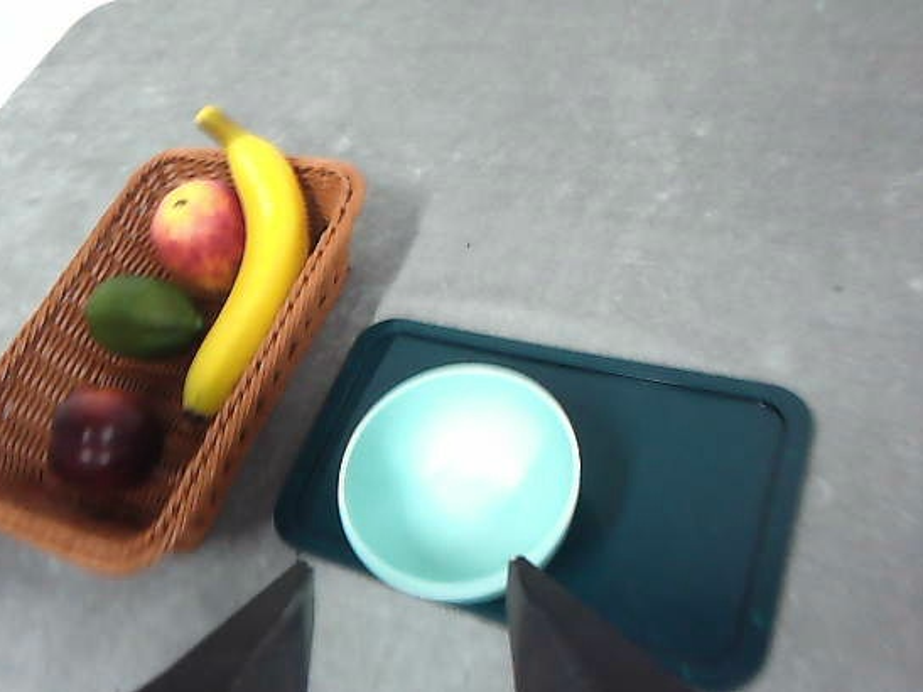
> To pick up the green fruit, how wide is it across?
The width across the green fruit works out to 7.1 cm.
> Find the distance between the bowl at (458,481) and the camera.
The bowl at (458,481) appears at a camera distance of 42.3 cm.
> How far from the camera would you say the banana is?
The photo places the banana at a depth of 48.7 cm.
